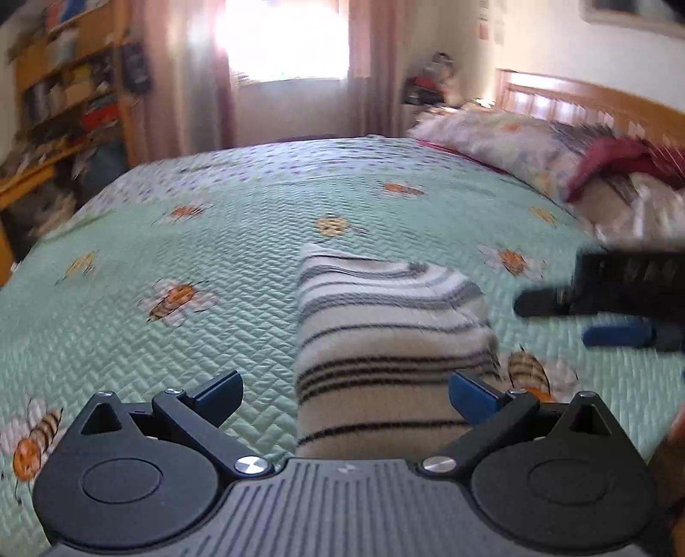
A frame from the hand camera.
Prompt: I need to know: is the folded striped sweater over 200 millimeters from the camera? Answer yes or no.
Response: Yes.

Prompt: Point to the mint-green quilted bedspread, then give the depth in mm.
Response: <240, 239>, 578 millimeters

